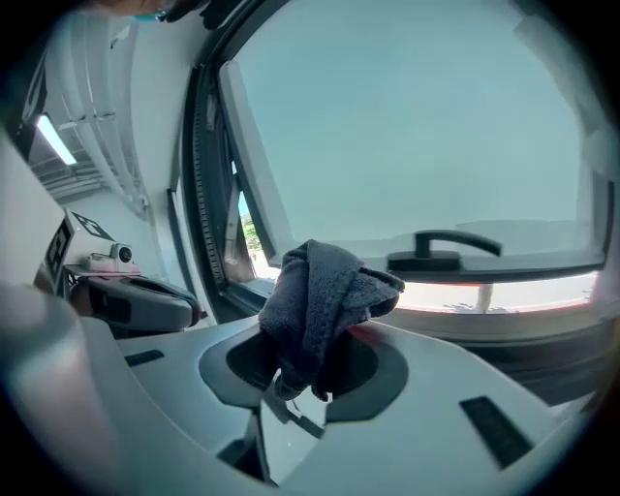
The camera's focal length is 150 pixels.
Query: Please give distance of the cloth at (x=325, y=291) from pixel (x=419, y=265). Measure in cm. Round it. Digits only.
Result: 20
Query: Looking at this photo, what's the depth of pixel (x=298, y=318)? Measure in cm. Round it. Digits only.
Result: 8
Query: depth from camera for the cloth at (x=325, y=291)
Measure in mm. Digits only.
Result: 78
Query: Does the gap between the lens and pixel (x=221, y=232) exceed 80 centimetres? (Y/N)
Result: N
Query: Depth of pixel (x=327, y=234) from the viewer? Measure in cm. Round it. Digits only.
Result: 33
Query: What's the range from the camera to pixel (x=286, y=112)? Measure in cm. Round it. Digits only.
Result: 27
